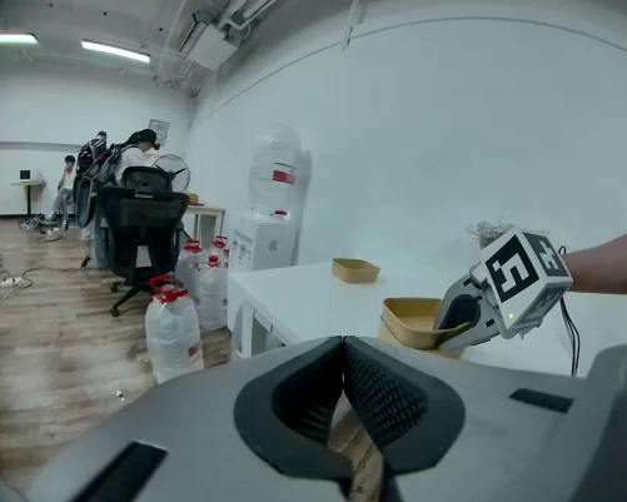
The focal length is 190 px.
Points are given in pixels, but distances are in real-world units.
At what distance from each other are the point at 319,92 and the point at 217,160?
1812 millimetres

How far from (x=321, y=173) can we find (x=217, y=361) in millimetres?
1302

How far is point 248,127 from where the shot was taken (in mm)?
1722

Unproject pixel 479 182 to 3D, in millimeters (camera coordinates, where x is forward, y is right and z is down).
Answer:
(529, 625, -264)

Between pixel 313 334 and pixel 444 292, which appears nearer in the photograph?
pixel 313 334

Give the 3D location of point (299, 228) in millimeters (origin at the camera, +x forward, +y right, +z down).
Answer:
(1199, -89, -143)

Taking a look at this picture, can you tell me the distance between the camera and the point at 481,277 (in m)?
0.176

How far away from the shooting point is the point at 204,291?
4.059 feet

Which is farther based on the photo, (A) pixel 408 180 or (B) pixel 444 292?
(A) pixel 408 180

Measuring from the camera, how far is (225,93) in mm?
2362

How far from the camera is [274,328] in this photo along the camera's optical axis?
360 millimetres

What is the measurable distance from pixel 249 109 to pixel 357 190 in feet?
5.725

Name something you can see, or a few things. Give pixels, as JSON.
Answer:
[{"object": "matching tan container", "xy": [356, 268]}]

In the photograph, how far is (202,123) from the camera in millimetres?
3096

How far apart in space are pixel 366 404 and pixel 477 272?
0.213 m

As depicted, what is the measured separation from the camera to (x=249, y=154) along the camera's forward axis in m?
1.668

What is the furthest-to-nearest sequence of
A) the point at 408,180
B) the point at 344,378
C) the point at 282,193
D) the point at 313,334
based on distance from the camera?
1. the point at 282,193
2. the point at 408,180
3. the point at 313,334
4. the point at 344,378

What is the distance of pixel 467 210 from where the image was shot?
572 millimetres
